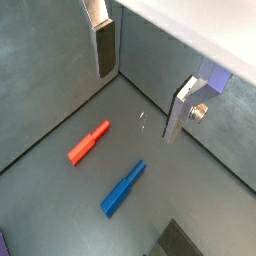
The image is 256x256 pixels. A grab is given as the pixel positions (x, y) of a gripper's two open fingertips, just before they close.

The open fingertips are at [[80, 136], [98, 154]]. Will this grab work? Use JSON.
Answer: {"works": true}

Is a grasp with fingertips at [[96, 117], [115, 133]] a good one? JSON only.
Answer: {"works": false, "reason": "off_balance"}

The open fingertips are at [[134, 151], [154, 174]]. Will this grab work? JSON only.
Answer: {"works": false, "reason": "off_balance"}

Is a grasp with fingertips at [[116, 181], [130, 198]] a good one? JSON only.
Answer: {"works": true}

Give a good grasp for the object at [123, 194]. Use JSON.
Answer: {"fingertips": [[117, 177], [133, 198]]}

